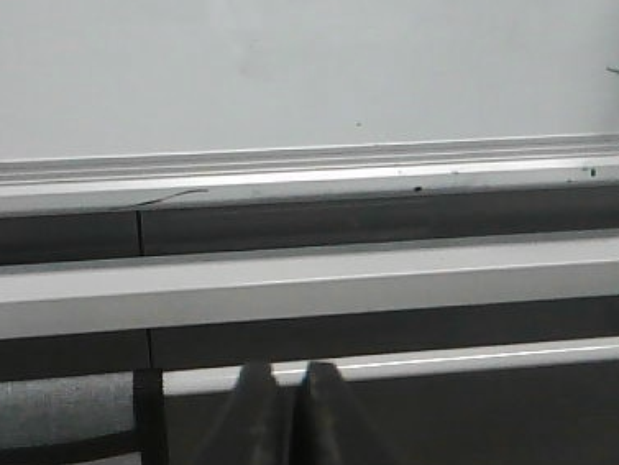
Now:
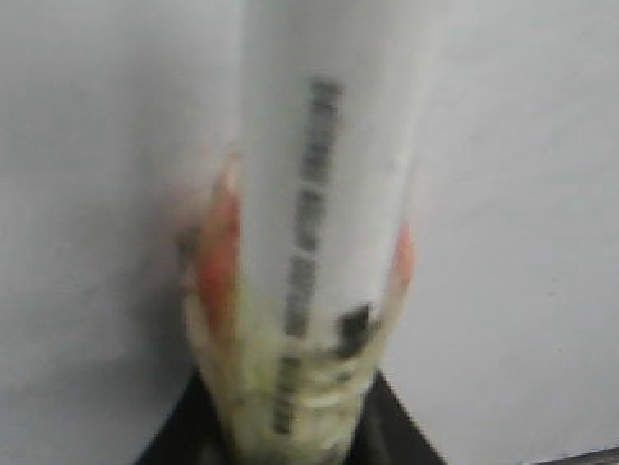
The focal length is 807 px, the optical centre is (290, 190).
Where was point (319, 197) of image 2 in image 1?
out of view
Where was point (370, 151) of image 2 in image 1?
out of view
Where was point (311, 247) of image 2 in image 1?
out of view
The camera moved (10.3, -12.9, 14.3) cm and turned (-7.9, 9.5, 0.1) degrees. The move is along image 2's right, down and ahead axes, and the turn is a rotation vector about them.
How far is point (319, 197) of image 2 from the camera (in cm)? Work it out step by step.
In image 1: out of view, so can't triangulate
Estimated depth ≈ 6.5 cm
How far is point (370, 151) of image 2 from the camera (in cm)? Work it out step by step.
In image 1: out of view, so can't triangulate
Estimated depth ≈ 6.3 cm
